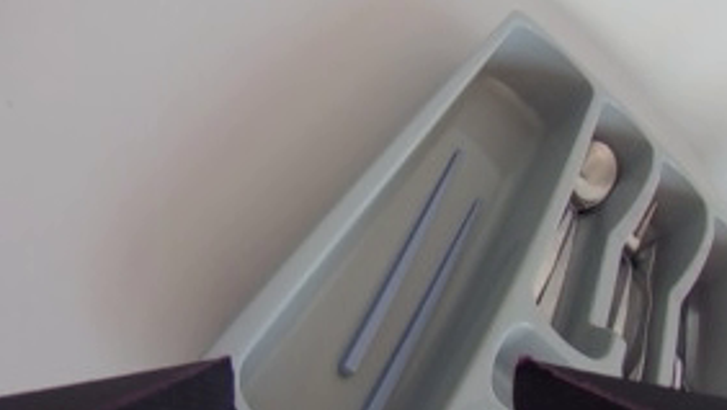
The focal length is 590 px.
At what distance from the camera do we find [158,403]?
0.075m

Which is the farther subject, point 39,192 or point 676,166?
point 676,166

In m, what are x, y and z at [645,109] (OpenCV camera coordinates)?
(0.321, -0.111, 0.609)

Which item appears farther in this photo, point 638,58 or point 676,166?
point 638,58

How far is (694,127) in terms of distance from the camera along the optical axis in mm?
673

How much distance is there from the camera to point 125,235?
233mm

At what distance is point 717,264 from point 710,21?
336mm

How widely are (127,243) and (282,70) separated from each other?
15.1cm

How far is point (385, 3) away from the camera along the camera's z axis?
1.439ft

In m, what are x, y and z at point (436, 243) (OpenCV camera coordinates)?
(0.040, 0.021, 0.317)

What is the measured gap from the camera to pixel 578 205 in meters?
0.396

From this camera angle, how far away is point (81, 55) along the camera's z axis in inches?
10.69

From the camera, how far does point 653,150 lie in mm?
397

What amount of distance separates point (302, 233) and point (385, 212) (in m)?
0.052

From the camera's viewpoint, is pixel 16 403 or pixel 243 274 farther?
pixel 243 274

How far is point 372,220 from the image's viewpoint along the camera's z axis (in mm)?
301

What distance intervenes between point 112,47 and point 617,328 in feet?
1.128
